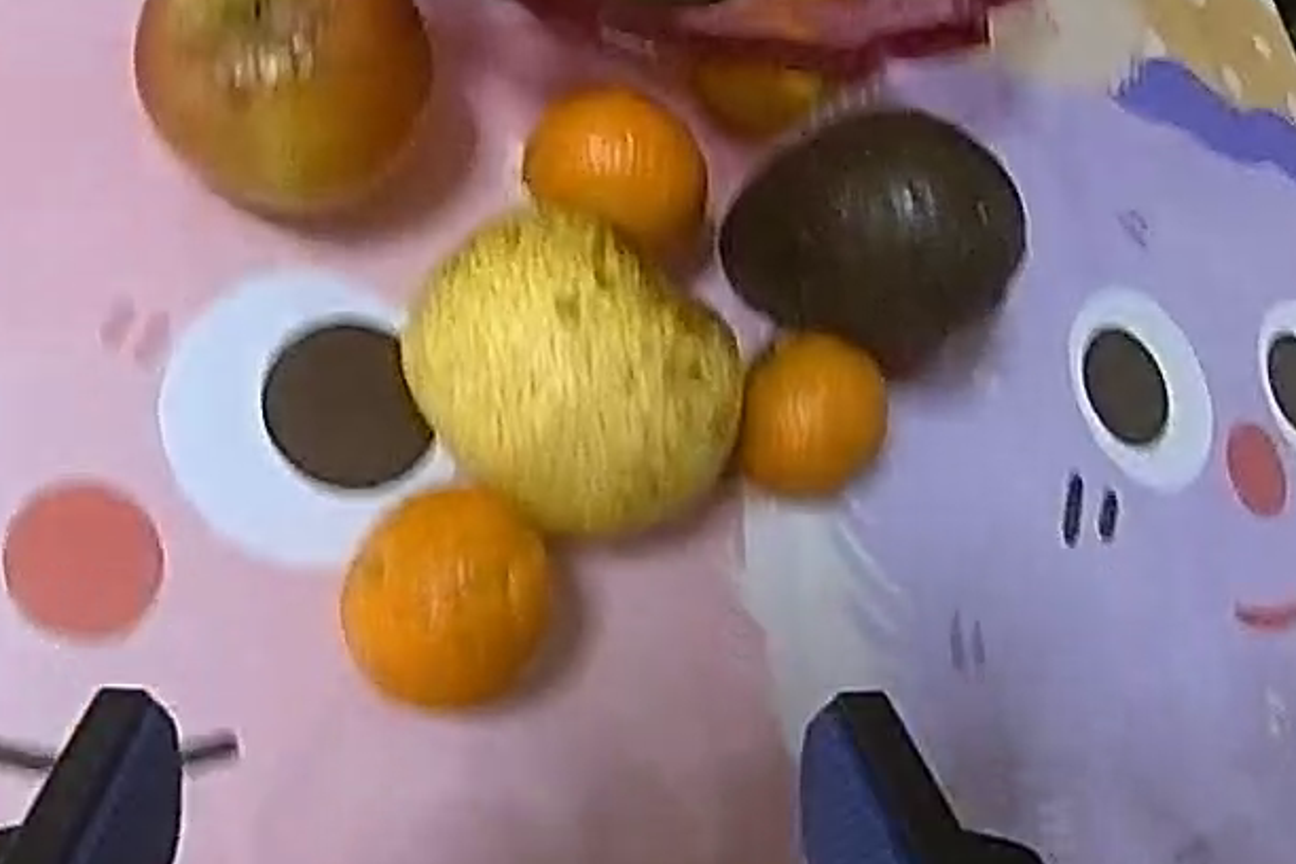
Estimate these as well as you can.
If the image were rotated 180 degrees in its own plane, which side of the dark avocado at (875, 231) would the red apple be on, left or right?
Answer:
right
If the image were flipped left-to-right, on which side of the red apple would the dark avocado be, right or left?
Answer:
left
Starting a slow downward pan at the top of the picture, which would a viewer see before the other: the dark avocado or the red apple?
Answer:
the red apple
